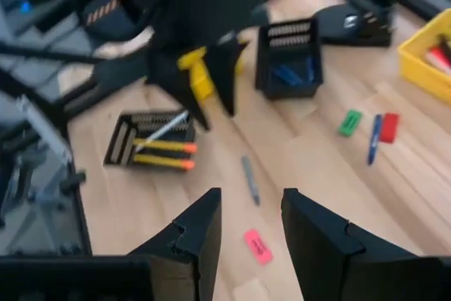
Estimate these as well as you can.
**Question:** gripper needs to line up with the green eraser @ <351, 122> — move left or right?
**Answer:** right

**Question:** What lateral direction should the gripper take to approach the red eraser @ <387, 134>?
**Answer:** right

